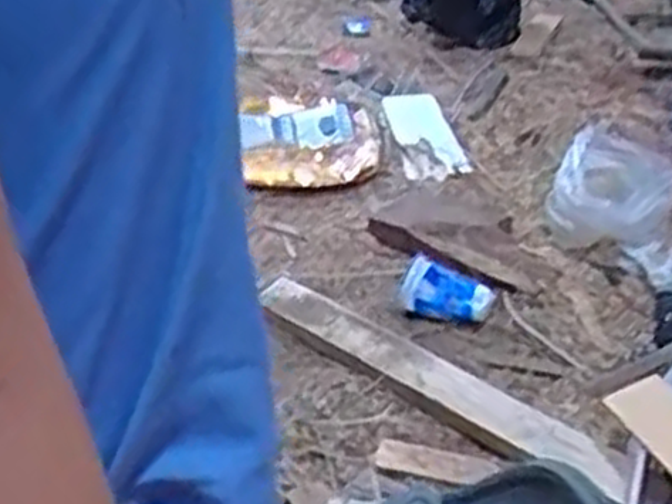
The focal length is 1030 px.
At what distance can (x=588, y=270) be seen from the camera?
116.6cm

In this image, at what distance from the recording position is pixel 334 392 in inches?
40.16

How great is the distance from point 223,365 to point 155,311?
36mm

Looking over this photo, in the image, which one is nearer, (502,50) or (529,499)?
(529,499)

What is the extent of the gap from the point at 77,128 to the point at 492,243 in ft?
2.843

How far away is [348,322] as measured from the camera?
1080 millimetres

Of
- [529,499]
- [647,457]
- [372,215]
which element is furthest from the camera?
[372,215]

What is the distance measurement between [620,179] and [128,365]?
0.947m

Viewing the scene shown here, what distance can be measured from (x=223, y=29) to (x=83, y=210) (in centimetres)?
8.4

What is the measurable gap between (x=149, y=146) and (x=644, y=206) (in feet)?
3.054

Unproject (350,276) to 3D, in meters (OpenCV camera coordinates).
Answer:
(0.016, 0.028, 1.177)

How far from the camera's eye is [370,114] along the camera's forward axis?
145.4 cm

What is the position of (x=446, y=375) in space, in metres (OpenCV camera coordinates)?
(0.110, 0.123, 1.019)

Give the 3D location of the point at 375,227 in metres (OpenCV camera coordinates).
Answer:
(0.047, -0.028, 1.227)

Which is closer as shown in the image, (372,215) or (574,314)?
(574,314)

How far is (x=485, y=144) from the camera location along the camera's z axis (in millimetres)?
1397

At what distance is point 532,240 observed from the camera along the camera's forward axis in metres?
1.224

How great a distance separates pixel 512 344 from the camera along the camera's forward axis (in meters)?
1.084

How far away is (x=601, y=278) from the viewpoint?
3.785 feet

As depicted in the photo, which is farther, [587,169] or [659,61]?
[659,61]

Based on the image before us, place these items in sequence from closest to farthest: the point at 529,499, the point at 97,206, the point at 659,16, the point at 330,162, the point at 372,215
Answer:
the point at 97,206 → the point at 529,499 → the point at 372,215 → the point at 330,162 → the point at 659,16

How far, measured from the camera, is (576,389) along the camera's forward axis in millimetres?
1042

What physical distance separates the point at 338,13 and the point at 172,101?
1.489 meters
